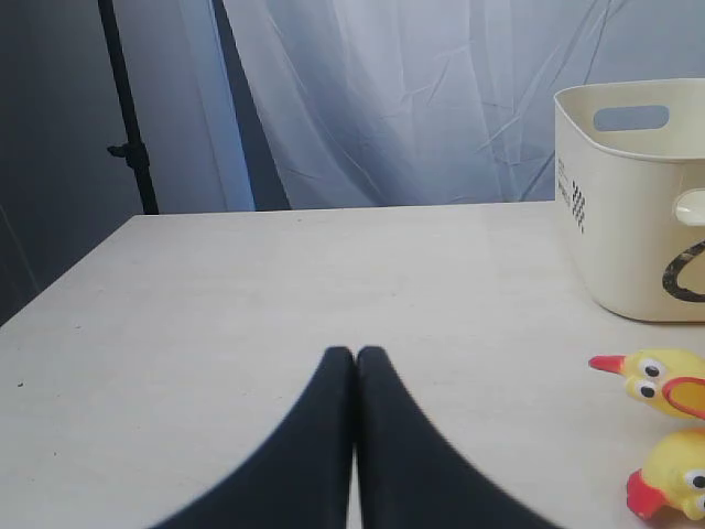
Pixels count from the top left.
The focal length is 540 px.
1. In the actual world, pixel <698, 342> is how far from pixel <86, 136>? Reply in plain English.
The vector from pixel <698, 342> to pixel <86, 136> has a length of 41.1 inches.
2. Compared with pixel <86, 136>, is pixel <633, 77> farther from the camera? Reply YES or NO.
NO
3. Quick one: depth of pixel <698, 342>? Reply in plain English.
The distance between the lens and pixel <698, 342> is 16.6 inches.
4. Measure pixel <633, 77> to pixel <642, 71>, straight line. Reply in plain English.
The distance from pixel <633, 77> to pixel <642, 71> is 0.5 inches.
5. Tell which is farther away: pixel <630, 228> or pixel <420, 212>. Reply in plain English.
In terms of distance to the camera, between pixel <630, 228> and pixel <420, 212> the larger belongs to pixel <420, 212>.
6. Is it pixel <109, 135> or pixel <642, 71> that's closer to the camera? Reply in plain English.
Of pixel <109, 135> and pixel <642, 71>, the lower depth value goes to pixel <642, 71>.
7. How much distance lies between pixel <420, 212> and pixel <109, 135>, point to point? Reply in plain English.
Measured point to point, pixel <420, 212> and pixel <109, 135> are 26.0 inches apart.
